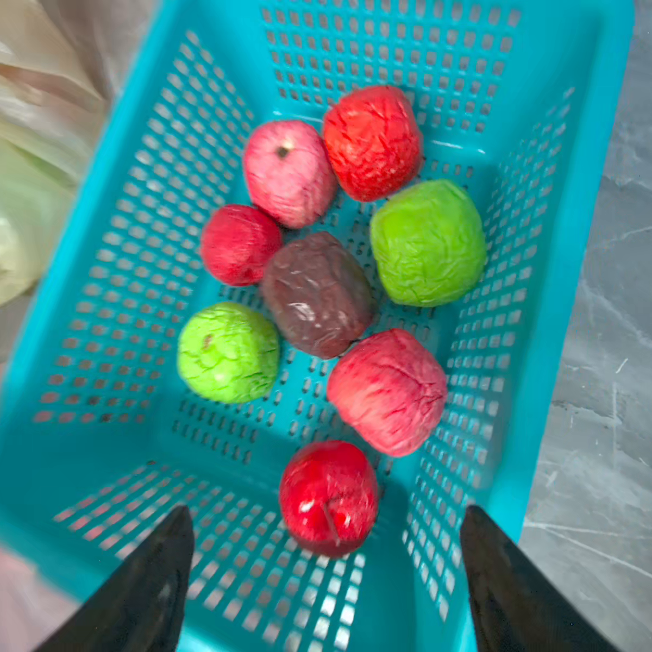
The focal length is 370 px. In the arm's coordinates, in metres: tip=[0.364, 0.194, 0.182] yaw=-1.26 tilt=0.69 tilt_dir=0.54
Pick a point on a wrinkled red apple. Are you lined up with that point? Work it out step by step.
Wrinkled red apple: at (327, 487)
Where the gripper would land, going straight down: (368, 457)
Offset right in the picture ≈ -0.021 m
Offset up in the picture ≈ -0.013 m
Picture right, in the arm's axes = (cos(yaw), sin(yaw)) = (cos(-1.26), sin(-1.26)) = (0.306, -0.952)
Picture up, in the arm's axes = (-sin(yaw), cos(yaw)) = (0.952, 0.306)
Move = offset right × picture right + offset up × picture up = -0.021 × (0.306, -0.952) + (-0.013) × (0.952, 0.306) = (-0.019, 0.016) m
New position = tip + move = (0.364, 0.194) + (-0.019, 0.016) = (0.345, 0.210) m
Distance to move = √((-0.019)² + 0.016²) = 0.025 m
Lined up (within 0.02 m)? 0.025 ≥ 0.02, so no
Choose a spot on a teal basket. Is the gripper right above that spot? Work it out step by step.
Teal basket: at (103, 446)
Where the gripper would land, going straight down: (368, 457)
Offset right in the picture ≈ -0.179 m
Offset up in the picture ≈ 0.002 m
Picture right, in the arm's axes = (cos(yaw), sin(yaw)) = (cos(-1.26), sin(-1.26)) = (0.306, -0.952)
Picture up, in the arm's axes = (-sin(yaw), cos(yaw)) = (0.952, 0.306)
Move = offset right × picture right + offset up × picture up = -0.179 × (0.306, -0.952) + 0.002 × (0.952, 0.306) = (-0.053, 0.171) m
New position = tip + move = (0.364, 0.194) + (-0.053, 0.171) = (0.311, 0.365) m
Distance to move = √((-0.053)² + 0.171²) = 0.179 m
Lined up (within 0.02 m)? 0.179 ≥ 0.02, so no
